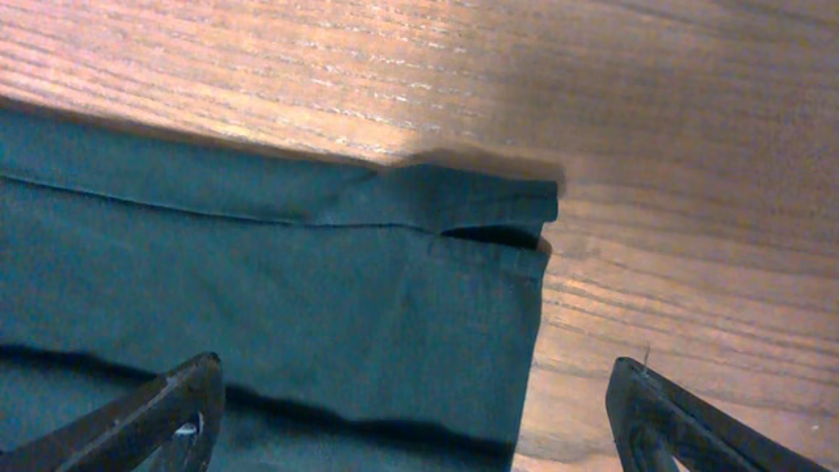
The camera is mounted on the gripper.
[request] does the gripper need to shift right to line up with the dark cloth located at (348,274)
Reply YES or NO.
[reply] NO
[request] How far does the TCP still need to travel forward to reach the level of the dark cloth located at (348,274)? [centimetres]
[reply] 8.4 cm
